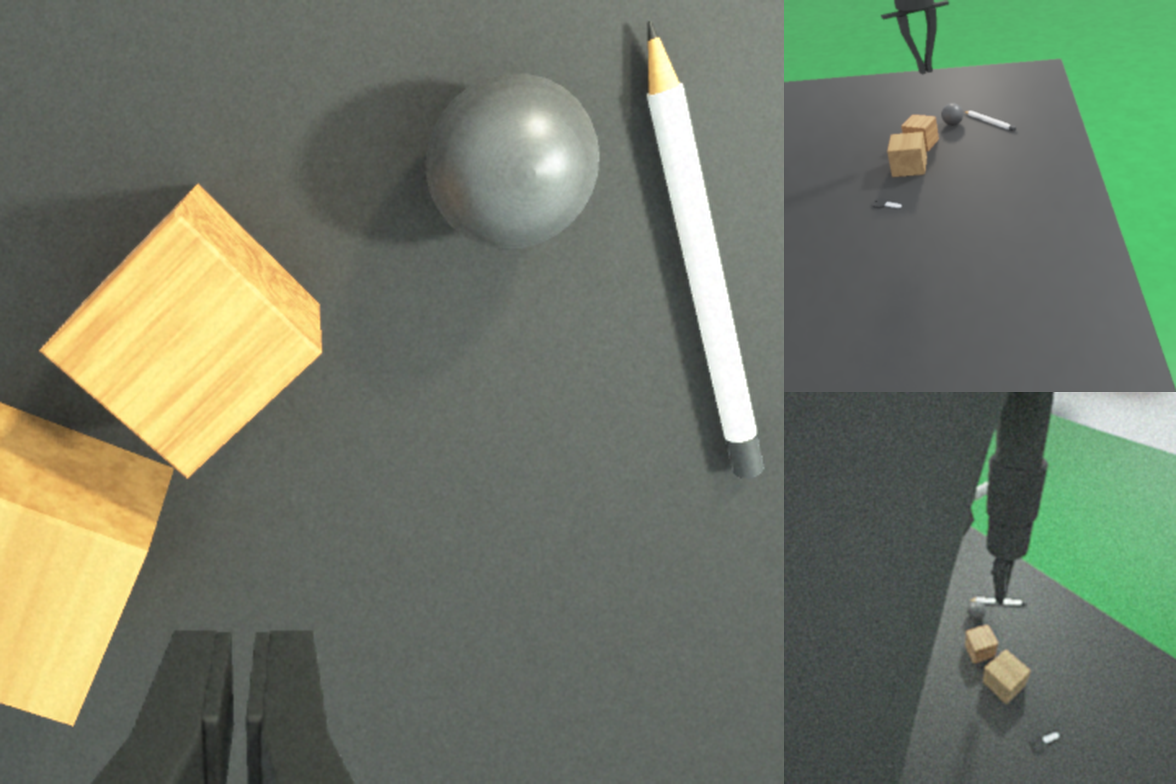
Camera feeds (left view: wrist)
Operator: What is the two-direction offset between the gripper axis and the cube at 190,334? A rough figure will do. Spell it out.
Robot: nineteen millimetres left, twenty-seven millimetres up
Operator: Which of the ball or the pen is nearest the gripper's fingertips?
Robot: the ball
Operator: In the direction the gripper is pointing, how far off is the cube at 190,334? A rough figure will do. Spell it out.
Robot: ninety-four millimetres
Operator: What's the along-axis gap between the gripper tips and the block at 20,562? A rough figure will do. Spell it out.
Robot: ninety-two millimetres
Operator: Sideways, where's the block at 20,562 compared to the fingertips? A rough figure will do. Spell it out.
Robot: sixty-five millimetres left
